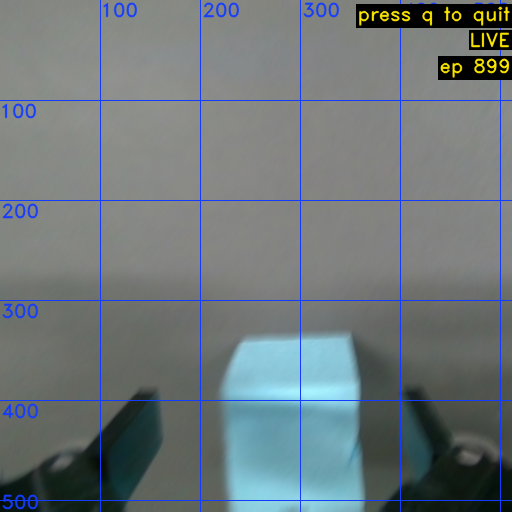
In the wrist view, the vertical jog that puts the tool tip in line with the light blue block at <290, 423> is 0.6 centimetres down.
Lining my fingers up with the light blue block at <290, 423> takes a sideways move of 0.3 centimetres right.
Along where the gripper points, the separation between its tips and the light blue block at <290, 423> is 0.7 centimetres.
